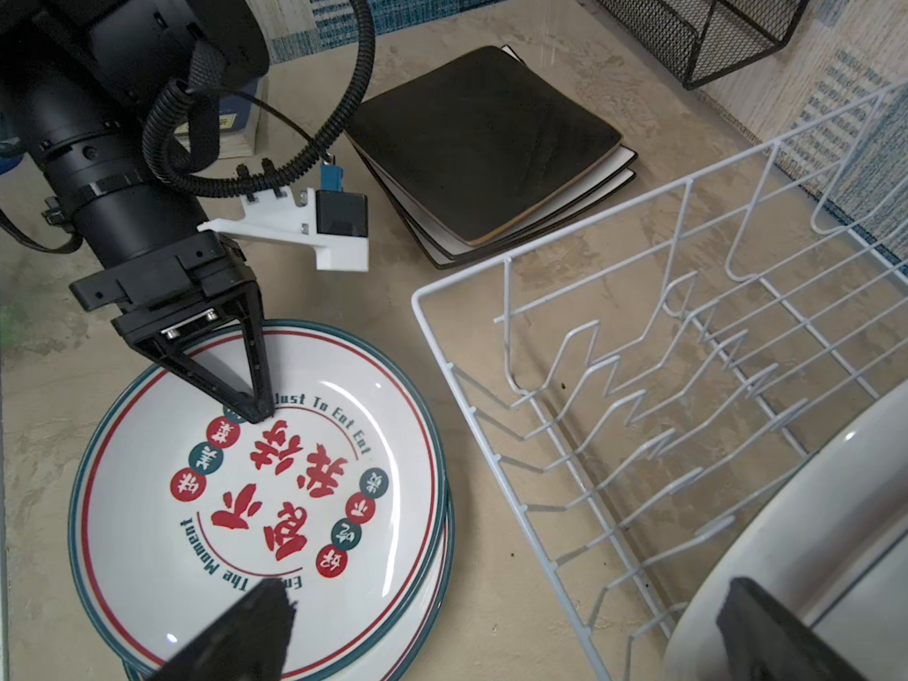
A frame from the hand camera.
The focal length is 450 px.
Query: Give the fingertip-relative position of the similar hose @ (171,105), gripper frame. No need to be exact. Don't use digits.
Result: left fifteen centimetres, then up nine centimetres, then forward eighteen centimetres
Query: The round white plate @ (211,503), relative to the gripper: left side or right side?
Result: left
